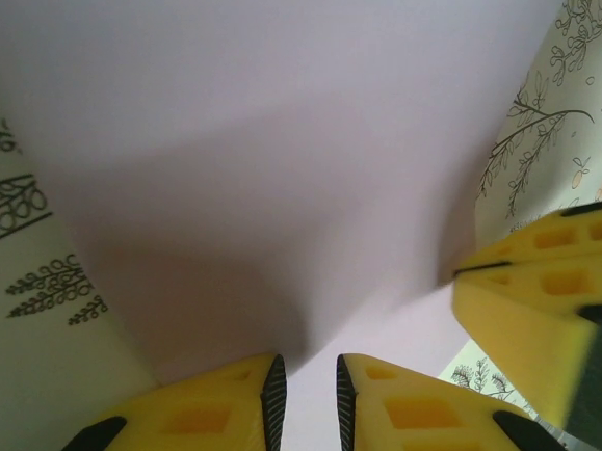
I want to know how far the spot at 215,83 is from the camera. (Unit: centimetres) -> 6.5 centimeters
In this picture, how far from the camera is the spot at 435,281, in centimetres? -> 12.5 centimeters
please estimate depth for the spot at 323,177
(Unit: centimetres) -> 8.4 centimeters
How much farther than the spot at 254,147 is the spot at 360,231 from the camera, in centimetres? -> 2.4 centimeters
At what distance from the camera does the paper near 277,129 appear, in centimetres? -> 7.4 centimeters
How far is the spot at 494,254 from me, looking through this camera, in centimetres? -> 11.7 centimeters
